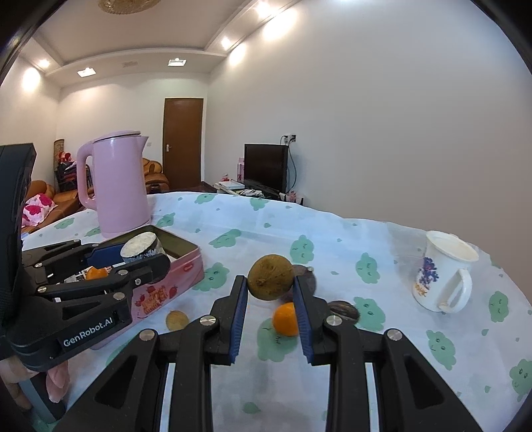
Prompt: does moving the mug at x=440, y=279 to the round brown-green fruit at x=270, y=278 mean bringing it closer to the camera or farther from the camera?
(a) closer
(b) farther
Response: (a)

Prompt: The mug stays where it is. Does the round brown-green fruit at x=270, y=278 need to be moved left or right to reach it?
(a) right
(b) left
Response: (a)

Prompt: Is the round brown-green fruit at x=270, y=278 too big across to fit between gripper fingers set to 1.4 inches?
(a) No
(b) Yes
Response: (a)

